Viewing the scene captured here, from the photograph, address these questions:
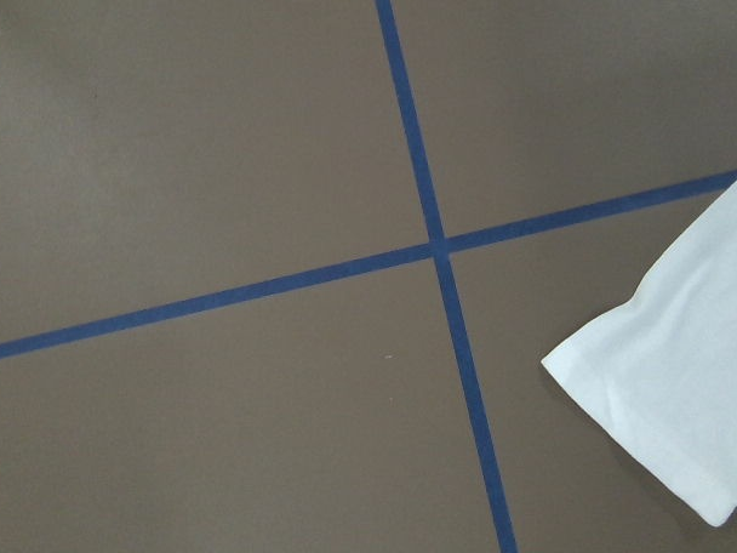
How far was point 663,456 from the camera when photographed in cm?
32.6

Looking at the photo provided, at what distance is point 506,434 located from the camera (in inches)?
13.36

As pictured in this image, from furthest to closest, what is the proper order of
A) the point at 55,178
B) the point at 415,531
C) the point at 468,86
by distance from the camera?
the point at 55,178
the point at 468,86
the point at 415,531

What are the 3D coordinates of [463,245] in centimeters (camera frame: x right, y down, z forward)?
(6.0, -1.9, 35.6)

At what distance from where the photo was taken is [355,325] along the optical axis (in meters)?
0.357

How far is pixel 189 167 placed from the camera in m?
0.382

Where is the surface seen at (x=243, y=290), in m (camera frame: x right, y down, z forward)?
(-0.082, 0.009, 0.368)

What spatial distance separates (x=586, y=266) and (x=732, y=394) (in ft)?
0.364

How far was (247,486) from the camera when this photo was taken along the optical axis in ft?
1.159

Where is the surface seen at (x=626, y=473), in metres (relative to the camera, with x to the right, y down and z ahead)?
(0.152, 0.116, 0.330)

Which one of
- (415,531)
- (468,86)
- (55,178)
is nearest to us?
(415,531)

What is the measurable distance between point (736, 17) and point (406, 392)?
0.313m

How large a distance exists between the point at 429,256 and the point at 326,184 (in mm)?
82

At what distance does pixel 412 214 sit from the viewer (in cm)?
36.2

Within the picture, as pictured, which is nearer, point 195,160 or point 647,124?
point 647,124

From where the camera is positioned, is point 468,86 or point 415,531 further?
point 468,86

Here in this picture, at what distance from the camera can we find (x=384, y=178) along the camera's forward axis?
36.6 centimetres

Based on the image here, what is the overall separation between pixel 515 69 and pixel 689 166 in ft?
0.403

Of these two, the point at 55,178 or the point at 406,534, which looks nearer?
the point at 406,534

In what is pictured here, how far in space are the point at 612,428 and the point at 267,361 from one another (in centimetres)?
21.4

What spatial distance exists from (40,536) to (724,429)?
0.430 meters

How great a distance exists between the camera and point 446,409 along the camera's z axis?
34.5 centimetres

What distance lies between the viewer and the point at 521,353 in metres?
0.344
